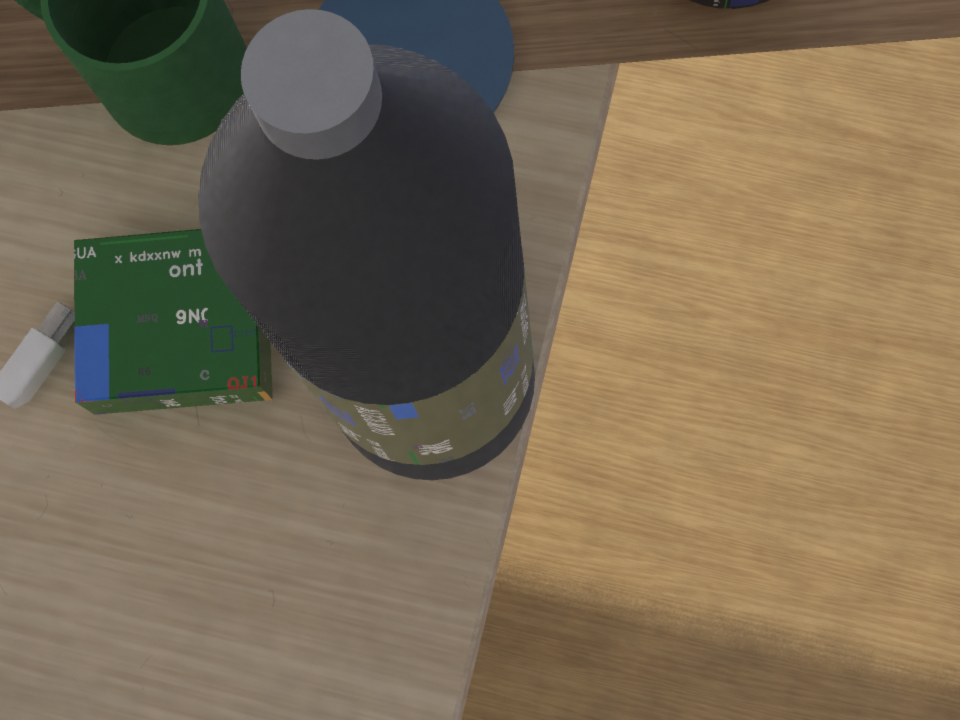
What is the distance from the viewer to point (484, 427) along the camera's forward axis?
21.95 inches

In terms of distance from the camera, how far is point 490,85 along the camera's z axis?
26.00 inches

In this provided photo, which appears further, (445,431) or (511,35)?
(511,35)

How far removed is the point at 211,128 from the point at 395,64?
0.298 m

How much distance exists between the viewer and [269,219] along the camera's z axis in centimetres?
37.3

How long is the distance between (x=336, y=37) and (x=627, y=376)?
1187 millimetres

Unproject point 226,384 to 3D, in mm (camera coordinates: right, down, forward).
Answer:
(-104, 10, 611)

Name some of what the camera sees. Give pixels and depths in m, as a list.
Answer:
- plug [36, 357]: 0.633 m
- box [161, 327]: 0.619 m

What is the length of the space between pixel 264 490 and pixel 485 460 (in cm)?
9.5

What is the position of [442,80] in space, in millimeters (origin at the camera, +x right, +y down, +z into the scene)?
(-10, -75, 399)

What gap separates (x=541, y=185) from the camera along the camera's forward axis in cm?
65.3

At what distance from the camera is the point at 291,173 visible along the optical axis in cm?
35.6

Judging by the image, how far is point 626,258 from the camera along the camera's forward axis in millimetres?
1534

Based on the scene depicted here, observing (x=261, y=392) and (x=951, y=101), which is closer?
(x=261, y=392)

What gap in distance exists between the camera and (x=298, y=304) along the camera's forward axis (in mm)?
391

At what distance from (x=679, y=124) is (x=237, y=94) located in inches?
38.07

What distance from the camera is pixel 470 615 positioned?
24.05 inches

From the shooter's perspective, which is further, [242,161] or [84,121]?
[84,121]
